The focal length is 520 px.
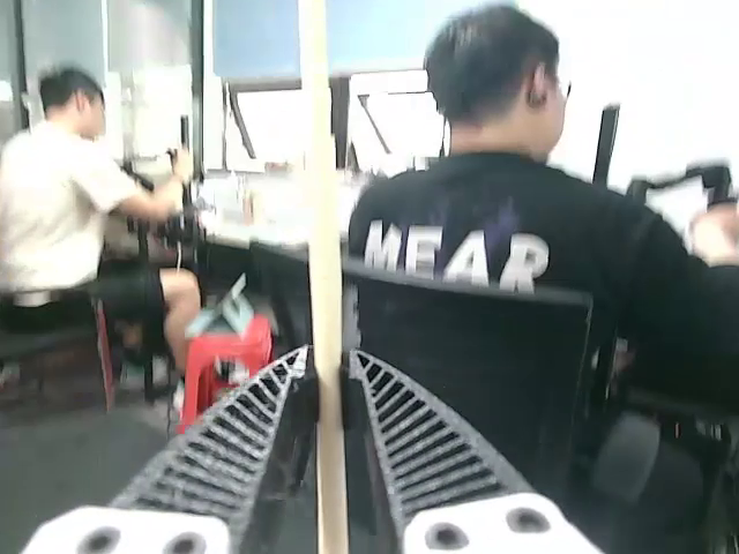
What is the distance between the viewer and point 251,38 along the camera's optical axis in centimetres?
263.8

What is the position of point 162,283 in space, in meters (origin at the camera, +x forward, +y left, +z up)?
(1.692, 0.707, -0.019)

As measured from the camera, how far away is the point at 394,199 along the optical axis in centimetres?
64.5

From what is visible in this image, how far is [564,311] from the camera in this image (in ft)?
1.603

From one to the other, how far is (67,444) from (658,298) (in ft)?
2.121

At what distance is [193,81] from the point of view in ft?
8.954

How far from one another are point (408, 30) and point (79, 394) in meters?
1.921

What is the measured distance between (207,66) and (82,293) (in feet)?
5.185

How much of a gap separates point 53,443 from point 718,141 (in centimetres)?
201.9

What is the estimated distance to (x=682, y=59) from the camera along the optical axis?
1760 mm

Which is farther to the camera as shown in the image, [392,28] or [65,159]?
[392,28]

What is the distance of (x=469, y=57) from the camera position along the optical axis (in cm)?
61.6

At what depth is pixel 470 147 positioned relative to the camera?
0.652m

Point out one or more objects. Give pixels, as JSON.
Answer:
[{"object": "wooden chopstick", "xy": [318, 172]}]

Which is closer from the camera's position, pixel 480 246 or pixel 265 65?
pixel 480 246

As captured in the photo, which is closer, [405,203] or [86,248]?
[405,203]

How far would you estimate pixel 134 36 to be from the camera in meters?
2.718

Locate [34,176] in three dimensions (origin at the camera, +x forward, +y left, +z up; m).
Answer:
(1.498, 0.995, 0.292)
